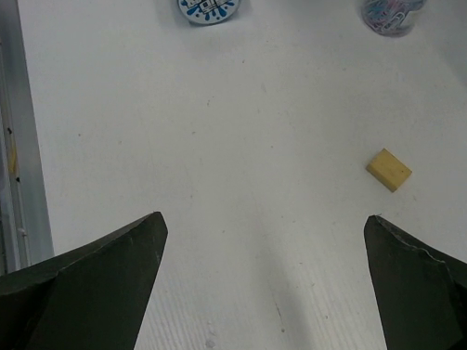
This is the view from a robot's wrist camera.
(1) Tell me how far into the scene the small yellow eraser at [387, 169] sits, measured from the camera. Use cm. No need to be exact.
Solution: Roughly 31 cm
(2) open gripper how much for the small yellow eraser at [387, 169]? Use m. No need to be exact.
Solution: Roughly 0.03 m
